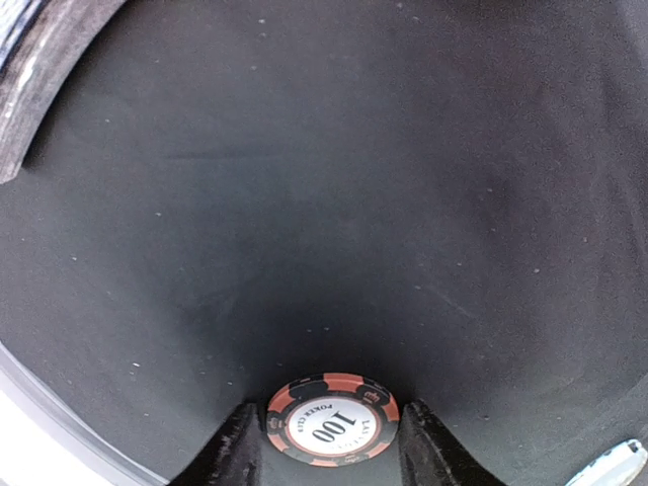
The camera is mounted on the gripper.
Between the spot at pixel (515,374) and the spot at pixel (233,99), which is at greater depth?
The spot at pixel (515,374) is farther.
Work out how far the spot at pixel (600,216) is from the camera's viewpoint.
Estimated at 74 millimetres.
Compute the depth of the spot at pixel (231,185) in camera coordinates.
71 millimetres, roughly.
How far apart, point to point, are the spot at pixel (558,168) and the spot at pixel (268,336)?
Straight line: 83 millimetres.
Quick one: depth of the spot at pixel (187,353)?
About 84 millimetres.
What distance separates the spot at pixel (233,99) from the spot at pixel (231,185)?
About 18 millimetres apart.
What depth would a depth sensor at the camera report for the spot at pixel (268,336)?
Roughly 82 millimetres.
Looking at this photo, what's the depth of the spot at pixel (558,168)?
About 70 millimetres.
